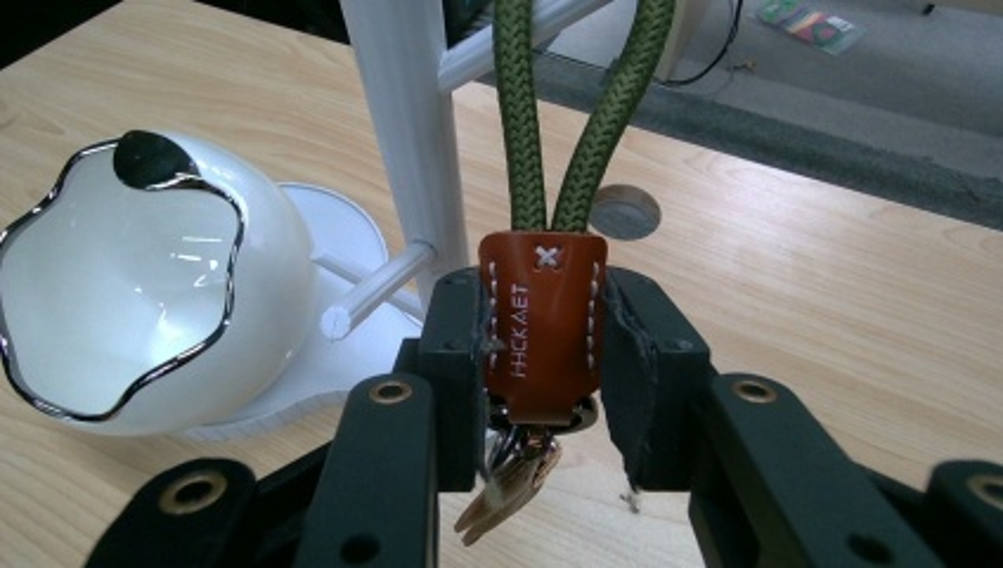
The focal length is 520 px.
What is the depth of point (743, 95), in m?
1.426
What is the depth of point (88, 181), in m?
0.238
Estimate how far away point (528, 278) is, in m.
0.087
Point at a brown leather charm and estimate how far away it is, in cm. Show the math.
Position in the image: (540, 266)
Edges: (544, 233), (544, 424)
Span in pixels = 424 - 233 = 191 px
True span: about 3.3 cm
Distance = focal length * true span / span in pixels = 520 * 3.3 / 191 = 9.0 cm
